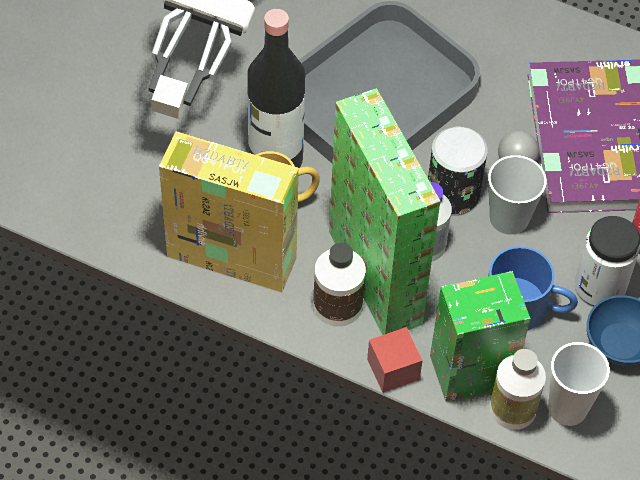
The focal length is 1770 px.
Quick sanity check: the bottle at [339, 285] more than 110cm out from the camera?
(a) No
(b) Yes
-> (b) Yes
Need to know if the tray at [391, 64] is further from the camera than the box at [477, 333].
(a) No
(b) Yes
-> (b) Yes
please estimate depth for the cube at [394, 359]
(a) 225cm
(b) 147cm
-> (a) 225cm
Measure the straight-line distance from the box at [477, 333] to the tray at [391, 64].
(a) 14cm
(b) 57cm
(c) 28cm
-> (b) 57cm
